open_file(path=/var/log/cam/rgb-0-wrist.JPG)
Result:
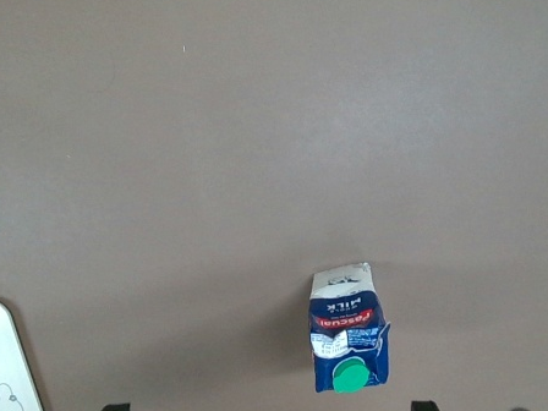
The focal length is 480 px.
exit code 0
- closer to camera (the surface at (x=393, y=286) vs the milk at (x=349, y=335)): milk at (x=349, y=335)
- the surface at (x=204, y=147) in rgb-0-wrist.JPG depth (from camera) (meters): 0.622
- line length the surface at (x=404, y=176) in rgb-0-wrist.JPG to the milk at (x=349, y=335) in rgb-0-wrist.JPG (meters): 0.259
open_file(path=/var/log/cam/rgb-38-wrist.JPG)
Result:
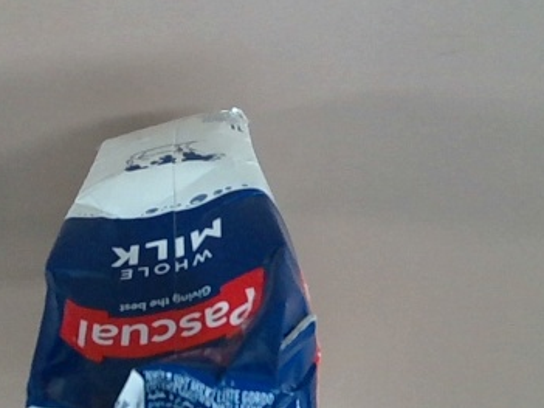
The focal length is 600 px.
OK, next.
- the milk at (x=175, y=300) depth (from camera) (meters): 0.149
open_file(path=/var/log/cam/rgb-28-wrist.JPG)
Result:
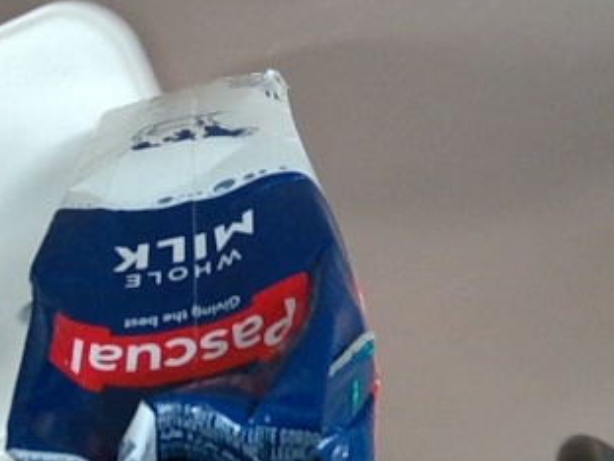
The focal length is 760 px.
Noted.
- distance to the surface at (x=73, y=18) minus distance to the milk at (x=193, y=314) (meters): 0.189
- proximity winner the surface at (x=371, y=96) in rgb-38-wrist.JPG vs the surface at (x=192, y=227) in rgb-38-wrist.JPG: surface at (x=192, y=227) in rgb-38-wrist.JPG
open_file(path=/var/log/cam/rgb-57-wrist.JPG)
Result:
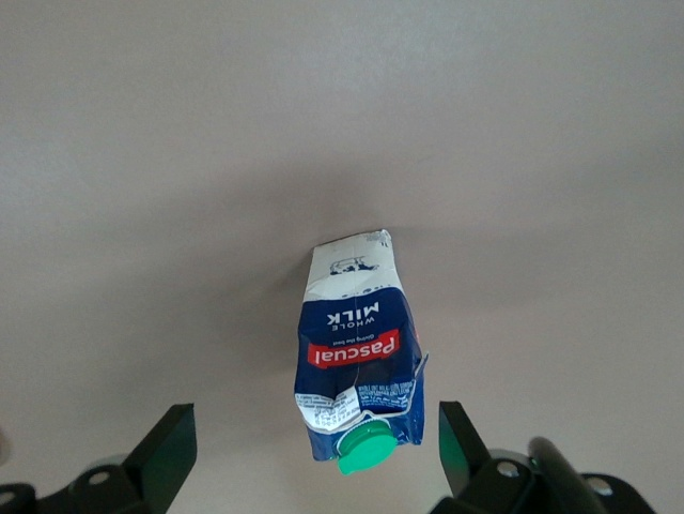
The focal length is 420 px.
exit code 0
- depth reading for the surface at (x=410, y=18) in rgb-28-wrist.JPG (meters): 0.367
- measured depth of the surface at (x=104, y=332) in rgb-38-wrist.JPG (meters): 0.139
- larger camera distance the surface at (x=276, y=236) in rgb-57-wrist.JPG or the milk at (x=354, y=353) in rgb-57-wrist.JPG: surface at (x=276, y=236) in rgb-57-wrist.JPG
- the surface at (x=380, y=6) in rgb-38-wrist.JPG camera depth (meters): 0.410
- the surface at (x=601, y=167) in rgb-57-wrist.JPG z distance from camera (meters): 0.379
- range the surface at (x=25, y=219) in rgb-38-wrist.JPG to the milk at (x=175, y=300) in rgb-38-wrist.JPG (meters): 0.331
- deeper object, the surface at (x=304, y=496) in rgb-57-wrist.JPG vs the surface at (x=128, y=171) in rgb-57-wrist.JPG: surface at (x=304, y=496) in rgb-57-wrist.JPG
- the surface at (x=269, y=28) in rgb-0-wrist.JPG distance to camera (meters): 0.607
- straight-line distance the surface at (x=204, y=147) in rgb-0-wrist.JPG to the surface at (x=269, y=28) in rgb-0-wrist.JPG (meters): 0.169
